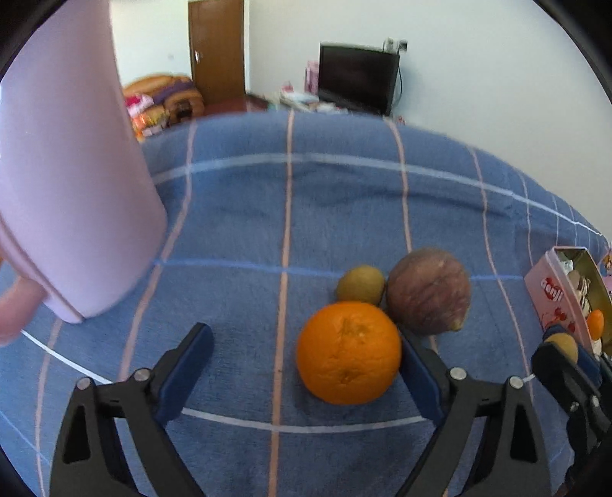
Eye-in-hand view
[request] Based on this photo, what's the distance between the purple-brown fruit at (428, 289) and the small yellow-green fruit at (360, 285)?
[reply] Roughly 3.7 centimeters
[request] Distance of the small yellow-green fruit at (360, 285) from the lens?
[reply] Roughly 12.0 centimeters
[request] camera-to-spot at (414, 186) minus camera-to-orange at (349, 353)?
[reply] Roughly 8.5 centimeters
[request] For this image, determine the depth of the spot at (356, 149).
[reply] Roughly 16.7 centimeters
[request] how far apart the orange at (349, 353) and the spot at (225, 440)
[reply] Roughly 7.3 centimeters
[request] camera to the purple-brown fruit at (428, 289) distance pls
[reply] Roughly 9.5 centimeters
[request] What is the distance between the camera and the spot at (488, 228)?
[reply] Roughly 16.9 centimeters
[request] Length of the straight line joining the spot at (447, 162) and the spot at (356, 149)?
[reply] Roughly 8.9 centimeters
